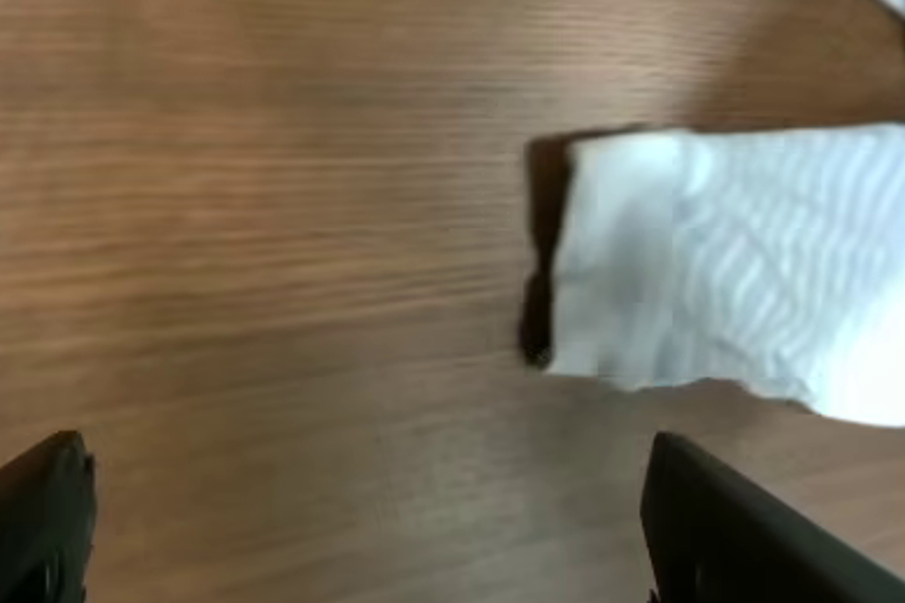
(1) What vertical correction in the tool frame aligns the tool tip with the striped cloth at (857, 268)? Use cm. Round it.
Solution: down by 6 cm
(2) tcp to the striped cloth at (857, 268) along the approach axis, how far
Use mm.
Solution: approx. 156 mm
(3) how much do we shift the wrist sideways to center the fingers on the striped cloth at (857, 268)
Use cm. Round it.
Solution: right by 17 cm
